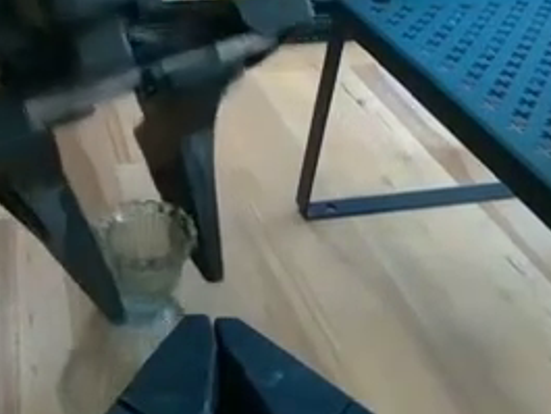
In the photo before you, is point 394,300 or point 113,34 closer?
point 113,34

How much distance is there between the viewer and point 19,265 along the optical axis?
1.182 feet

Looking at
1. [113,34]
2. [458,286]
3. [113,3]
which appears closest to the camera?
[113,3]

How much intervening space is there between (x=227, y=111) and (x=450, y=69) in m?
0.26

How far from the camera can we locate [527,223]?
1.485 ft

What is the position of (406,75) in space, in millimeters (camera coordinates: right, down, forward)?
(53, -55, 302)

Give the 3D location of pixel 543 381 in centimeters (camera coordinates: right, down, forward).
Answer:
(12.6, 8.4, 34.8)

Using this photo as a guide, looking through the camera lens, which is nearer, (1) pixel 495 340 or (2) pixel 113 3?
(2) pixel 113 3

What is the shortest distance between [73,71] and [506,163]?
150 mm

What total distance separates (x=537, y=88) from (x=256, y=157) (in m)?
0.22

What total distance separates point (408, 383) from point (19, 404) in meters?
0.18

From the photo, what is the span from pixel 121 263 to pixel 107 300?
28 mm

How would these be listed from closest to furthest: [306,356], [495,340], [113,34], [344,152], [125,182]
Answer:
[113,34] → [306,356] → [495,340] → [125,182] → [344,152]

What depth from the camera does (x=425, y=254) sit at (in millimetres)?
416

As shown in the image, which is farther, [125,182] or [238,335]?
[125,182]

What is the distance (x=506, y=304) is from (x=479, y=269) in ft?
0.09

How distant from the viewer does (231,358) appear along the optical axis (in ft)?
0.29

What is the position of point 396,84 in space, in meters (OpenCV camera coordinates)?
(0.096, -0.102, 0.592)

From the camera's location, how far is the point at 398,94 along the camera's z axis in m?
0.58

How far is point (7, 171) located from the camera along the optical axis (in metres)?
0.21

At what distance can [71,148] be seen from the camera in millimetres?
461

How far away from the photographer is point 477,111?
26.5 cm

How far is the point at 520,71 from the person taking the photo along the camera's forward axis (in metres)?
0.30
